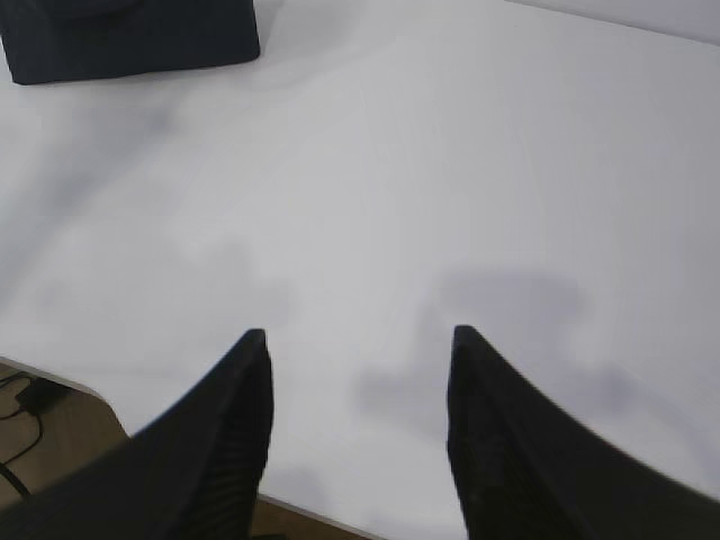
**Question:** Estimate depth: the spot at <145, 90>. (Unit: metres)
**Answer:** The camera is 0.534 m from the spot at <145, 90>.

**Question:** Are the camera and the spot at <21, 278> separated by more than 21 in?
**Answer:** nope

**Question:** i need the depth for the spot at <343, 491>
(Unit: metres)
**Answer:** That's 0.328 m.

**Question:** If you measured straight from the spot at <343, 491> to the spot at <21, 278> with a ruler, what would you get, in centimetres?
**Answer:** 27.7 cm

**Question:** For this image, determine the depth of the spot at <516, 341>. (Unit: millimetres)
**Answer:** Estimated at 389 mm.

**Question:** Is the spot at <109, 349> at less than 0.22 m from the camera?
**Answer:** nope

